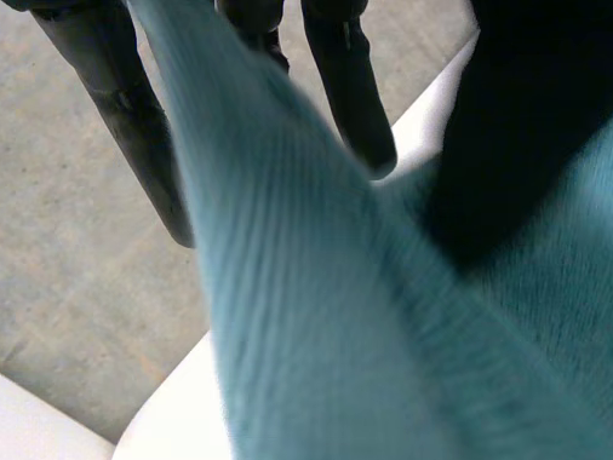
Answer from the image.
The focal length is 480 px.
### Which is at less depth: point 119,162 or point 23,440?
point 23,440

### Give the depth of point 109,230 relative to the camera. In centimetres, please. Leave out the unit.
49.5

### How far back from the lens is point 69,114 (centimetres)? Leave out the unit.
47.3

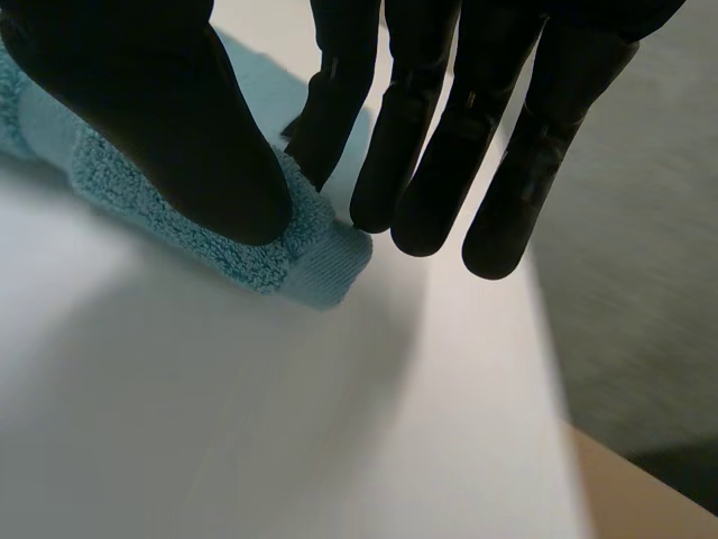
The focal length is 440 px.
### Which is at less depth: point 622,209 or point 689,46?
point 689,46

### Give the depth of point 555,246 relative to the camera. In centimetres, please. Leave out the unit.
75.4

### How far back from the lens is point 692,46 (centimetres)? Leave out the unit.
55.1

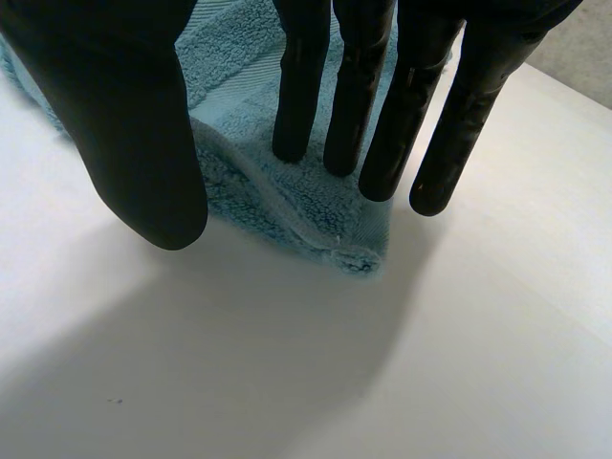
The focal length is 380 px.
### Give the depth of point 539,71 relative to the camera. In centimetres, please. Leave out the unit.
55.3

### How far back from the lens is point 592,90 (centimetres)? Leave out the unit.
54.1

